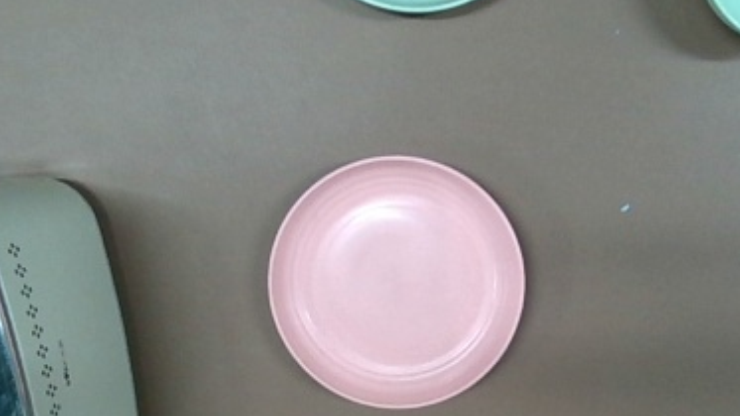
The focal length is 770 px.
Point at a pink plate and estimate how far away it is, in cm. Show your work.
Location: (393, 266)
Opposite edges: (268, 282), (524, 282)
Apparent span = 524 - 268 = 256 px
Physical span ≈ 20.1 cm
Distance = focal length · physical span / apparent span = 770 · 20.1 / 256 = 60.5 cm
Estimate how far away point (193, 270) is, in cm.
62.4
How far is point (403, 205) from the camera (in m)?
0.60
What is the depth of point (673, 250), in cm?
60.6
